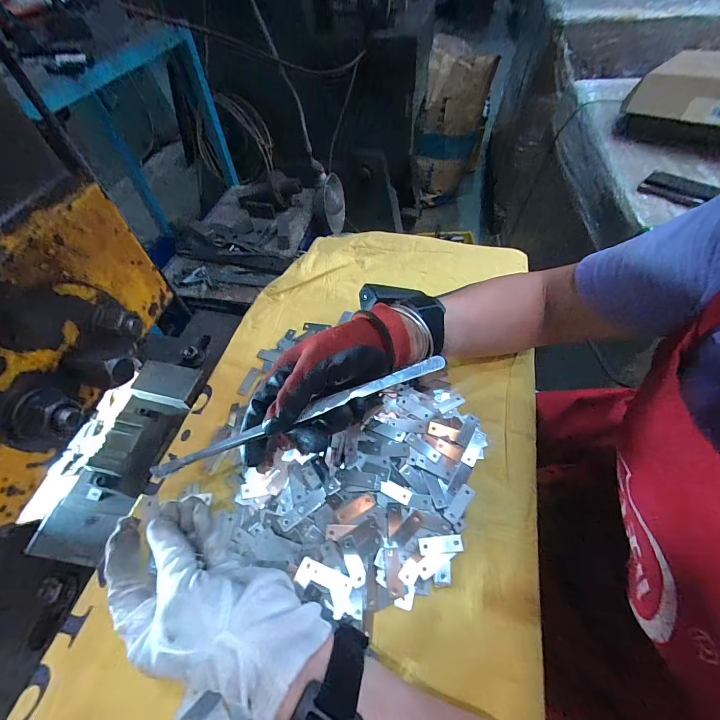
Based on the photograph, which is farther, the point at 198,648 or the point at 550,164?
the point at 550,164

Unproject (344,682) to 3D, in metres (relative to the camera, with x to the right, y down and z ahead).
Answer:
(-0.008, 0.180, 0.193)

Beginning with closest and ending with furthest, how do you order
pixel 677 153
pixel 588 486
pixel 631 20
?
pixel 588 486, pixel 677 153, pixel 631 20

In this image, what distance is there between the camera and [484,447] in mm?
324

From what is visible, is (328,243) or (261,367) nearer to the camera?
(261,367)

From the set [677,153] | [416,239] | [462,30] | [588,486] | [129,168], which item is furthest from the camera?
[462,30]

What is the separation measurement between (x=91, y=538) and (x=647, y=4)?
5.052ft

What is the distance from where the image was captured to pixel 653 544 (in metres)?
0.218

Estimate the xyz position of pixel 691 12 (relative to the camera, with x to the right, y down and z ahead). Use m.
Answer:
(0.825, -0.865, 0.860)

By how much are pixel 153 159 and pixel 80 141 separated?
119.0cm

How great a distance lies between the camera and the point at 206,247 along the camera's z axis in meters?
0.855

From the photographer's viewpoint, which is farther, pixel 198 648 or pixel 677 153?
pixel 677 153

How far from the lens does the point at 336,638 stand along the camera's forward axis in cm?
21.6

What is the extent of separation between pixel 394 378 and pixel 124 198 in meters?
1.280

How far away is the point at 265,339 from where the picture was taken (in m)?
0.419

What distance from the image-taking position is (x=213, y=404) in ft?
1.225

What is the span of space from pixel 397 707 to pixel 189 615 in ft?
0.421

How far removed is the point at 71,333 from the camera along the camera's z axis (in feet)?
0.619

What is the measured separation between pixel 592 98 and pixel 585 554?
105.5cm

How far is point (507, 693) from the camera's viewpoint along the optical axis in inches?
9.27

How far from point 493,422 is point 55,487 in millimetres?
444

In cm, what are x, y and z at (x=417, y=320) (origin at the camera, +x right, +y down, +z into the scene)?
(5.0, -3.4, 30.0)

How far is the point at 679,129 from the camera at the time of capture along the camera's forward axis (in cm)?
68.2
